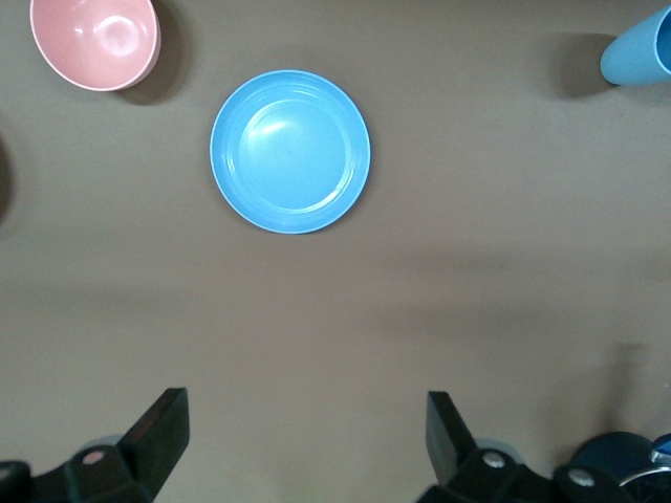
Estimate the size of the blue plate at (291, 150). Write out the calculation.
True size ≈ 20.4 cm
Edge pixels: (290, 69), (290, 234)
Size in pixels = 234 - 69 = 165 px
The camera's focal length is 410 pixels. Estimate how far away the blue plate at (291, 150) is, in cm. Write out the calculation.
Distance from the camera = focal length × true size / size in pixels = 410 × 20.4 / 165 = 50.7 cm
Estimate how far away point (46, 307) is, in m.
0.569
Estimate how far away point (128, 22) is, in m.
0.480
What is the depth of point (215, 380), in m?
0.599
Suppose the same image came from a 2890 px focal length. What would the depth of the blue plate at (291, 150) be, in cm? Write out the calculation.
Distance from the camera = focal length × true size / size in pixels = 2890 × 20.4 / 165 = 357.3 cm
